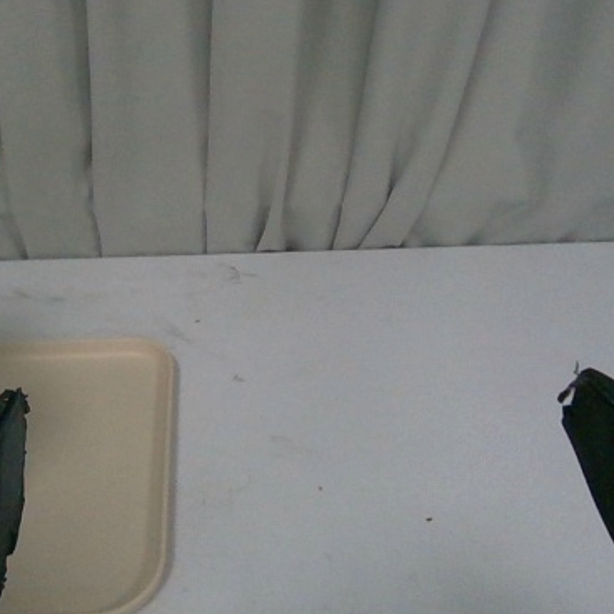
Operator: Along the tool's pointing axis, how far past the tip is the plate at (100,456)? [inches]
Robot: roughly 8.9in
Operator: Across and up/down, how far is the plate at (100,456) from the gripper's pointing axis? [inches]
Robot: 3.3in to the left / 10.3in down
